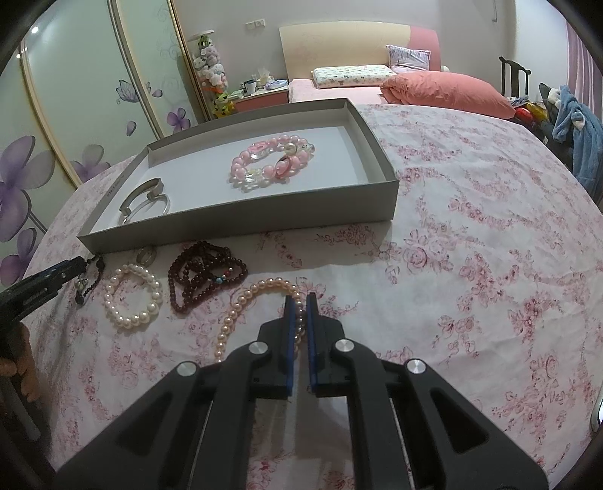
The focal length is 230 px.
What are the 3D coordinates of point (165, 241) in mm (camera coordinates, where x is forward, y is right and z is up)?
(179, -119, 4)

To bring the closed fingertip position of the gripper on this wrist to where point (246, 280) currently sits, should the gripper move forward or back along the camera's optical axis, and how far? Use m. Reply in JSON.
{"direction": "forward", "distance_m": 0.020}

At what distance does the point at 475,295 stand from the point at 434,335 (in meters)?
0.041

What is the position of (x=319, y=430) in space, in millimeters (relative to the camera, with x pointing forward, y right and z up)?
(86, 9, -90)

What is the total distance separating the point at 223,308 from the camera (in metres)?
0.138

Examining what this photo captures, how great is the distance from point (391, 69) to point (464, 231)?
2113 mm

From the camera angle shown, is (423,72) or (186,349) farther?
(423,72)

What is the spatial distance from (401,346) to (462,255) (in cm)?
7.9

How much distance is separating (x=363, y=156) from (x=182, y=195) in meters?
0.197

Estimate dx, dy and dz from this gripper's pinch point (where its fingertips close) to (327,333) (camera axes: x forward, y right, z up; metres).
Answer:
(-0.041, 0.010, 0.002)

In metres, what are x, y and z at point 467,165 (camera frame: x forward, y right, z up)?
(0.196, 0.184, 0.089)

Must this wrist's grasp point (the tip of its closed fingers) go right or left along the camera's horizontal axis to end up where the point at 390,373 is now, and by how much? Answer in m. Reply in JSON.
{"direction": "right", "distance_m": 0.030}

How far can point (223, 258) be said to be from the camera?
158 mm

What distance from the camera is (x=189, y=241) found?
17.9 cm

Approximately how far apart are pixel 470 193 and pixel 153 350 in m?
0.289

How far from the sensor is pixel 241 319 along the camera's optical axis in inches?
5.19

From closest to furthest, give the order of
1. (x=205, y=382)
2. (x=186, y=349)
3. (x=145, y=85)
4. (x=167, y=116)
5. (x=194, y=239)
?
(x=205, y=382) < (x=186, y=349) < (x=194, y=239) < (x=145, y=85) < (x=167, y=116)

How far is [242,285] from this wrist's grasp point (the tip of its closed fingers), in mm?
45

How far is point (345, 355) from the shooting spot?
0.072 metres

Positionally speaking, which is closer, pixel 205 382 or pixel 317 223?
pixel 205 382

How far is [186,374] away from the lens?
6.0cm

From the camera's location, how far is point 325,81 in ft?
4.592

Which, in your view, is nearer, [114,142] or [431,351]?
[431,351]

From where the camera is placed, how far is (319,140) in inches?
10.08

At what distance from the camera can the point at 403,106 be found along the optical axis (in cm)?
32.0

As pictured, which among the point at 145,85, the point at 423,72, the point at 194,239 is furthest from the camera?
the point at 145,85

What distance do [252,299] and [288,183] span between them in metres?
0.114
